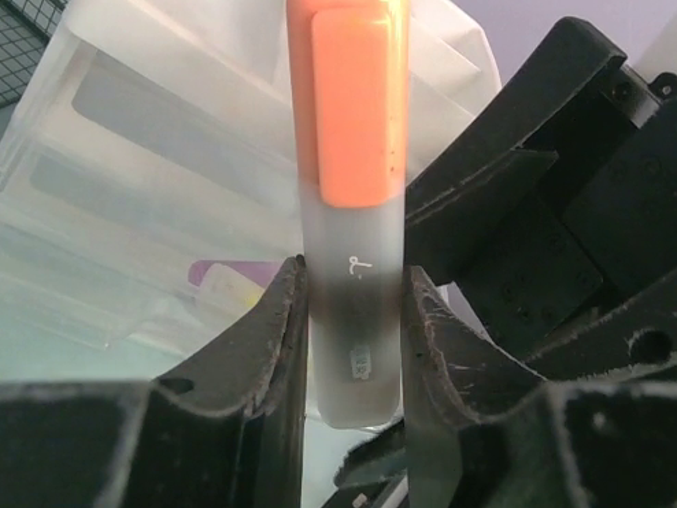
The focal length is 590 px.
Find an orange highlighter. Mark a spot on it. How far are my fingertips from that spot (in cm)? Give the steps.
Where the fingertips would meet: at (364, 280), depth: about 14.9 cm
Orange highlighter: at (348, 10), depth: about 10.7 cm
Ahead = object depth - fingertip depth = 10.7 - 14.9 = -4.2 cm
Right of the fingertips: about -0.2 cm
Down from the fingertips: about -5.4 cm
Total distance = sqrt(ahead^2 + right^2 + down^2) = sqrt((-4.2)^2 + (-0.2)^2 + (-5.4)^2) = 6.8 cm
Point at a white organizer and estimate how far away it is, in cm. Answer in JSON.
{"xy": [134, 184], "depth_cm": 30.3}
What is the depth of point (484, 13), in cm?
62.0
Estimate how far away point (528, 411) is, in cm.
4.0
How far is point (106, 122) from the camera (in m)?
0.309
